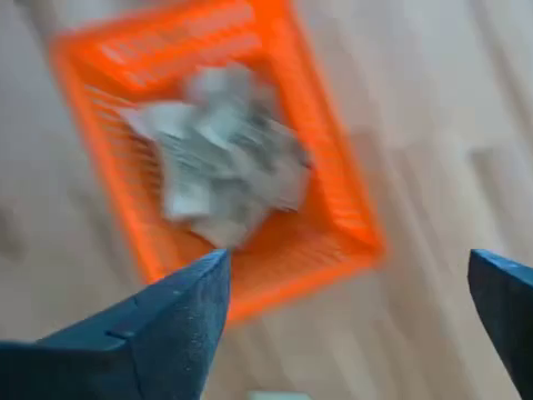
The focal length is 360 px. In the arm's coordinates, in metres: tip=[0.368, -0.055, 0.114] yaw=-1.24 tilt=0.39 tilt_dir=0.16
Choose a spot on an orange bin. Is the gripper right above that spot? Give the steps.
Orange bin: pixel (127, 60)
Spot straight below the gripper: (325, 237)
Gap right in the image ≈ -0.107 m
Gap up in the image ≈ 0.095 m
Image right, in the arm's axes = (cos(yaw), sin(yaw)) = (cos(-1.24), sin(-1.24)) = (0.325, -0.946)
Image up, in the arm's axes = (-sin(yaw), cos(yaw)) = (0.946, 0.325)
Move = gap right × image right + gap up × image up = -0.107 × (0.325, -0.946) + 0.095 × (0.946, 0.325) = (0.055, 0.132) m
New position = tip + move = (0.368, -0.055) + (0.055, 0.132) = (0.423, 0.077) m
Distance to move = √(0.055² + 0.132²) = 0.143 m
Lined up (within 0.02 m)? 0.143 ≥ 0.02, so no
